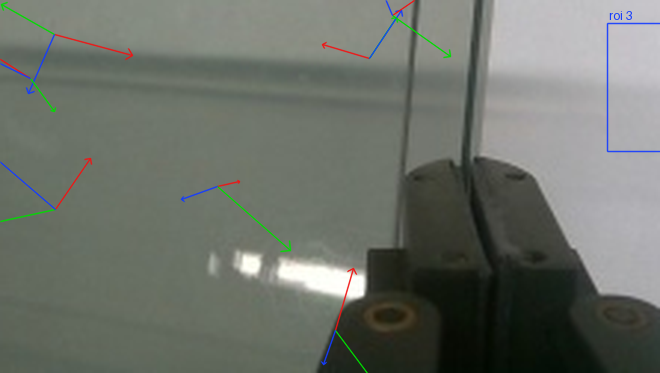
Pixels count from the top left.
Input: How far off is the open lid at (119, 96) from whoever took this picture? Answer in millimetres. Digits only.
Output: 207
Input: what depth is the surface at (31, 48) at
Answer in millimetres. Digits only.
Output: 225
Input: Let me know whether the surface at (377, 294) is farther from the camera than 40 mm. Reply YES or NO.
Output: YES
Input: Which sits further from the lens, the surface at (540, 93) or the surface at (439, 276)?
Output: surface at (540, 93)
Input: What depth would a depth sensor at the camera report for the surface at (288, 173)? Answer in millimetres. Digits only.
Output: 179
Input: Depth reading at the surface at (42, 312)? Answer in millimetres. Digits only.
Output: 203
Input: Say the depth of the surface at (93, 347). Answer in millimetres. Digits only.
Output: 194
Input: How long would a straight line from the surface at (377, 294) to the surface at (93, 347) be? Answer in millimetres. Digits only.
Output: 141
